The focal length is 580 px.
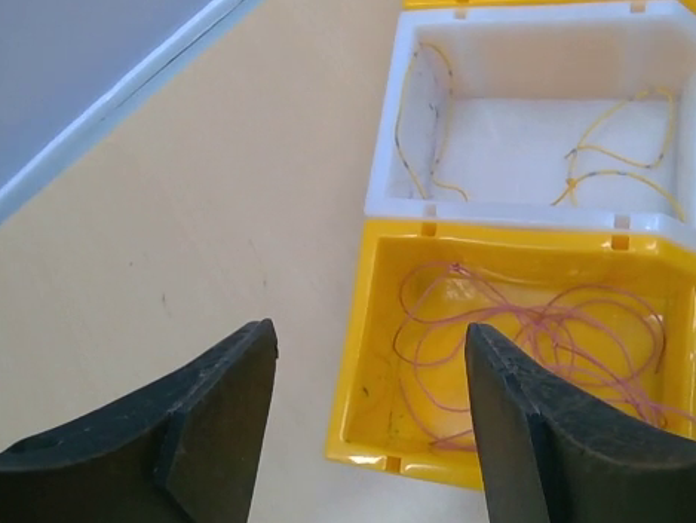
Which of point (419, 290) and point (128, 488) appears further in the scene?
point (419, 290)

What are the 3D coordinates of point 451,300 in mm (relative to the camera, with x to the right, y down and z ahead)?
(62, 24, 344)

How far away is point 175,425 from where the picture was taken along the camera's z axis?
0.087 meters

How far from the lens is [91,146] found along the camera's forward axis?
0.488 metres

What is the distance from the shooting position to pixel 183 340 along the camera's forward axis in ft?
1.335

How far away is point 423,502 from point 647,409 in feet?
0.434

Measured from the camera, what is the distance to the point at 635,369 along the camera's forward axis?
301 mm

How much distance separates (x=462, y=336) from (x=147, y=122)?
0.304 m

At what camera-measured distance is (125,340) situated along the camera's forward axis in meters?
0.424

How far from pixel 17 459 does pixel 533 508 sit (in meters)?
0.066

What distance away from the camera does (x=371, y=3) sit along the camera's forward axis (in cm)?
42.7

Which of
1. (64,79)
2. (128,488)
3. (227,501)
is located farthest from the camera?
(64,79)

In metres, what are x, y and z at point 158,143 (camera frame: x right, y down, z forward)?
(-0.147, -0.091, 0.463)

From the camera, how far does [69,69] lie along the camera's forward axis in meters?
0.464

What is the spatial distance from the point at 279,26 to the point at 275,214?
15.5cm

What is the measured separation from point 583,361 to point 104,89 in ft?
1.399

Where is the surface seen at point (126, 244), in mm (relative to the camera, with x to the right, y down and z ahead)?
(-165, -13, 446)

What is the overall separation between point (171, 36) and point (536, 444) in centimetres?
48.8

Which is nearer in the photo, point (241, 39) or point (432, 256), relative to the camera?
point (432, 256)

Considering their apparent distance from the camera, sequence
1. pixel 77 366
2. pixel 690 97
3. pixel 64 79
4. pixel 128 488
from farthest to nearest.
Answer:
pixel 64 79 > pixel 77 366 > pixel 690 97 > pixel 128 488

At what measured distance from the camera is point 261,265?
40.1 centimetres

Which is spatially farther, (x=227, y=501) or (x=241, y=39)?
(x=241, y=39)

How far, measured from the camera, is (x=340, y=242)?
385mm
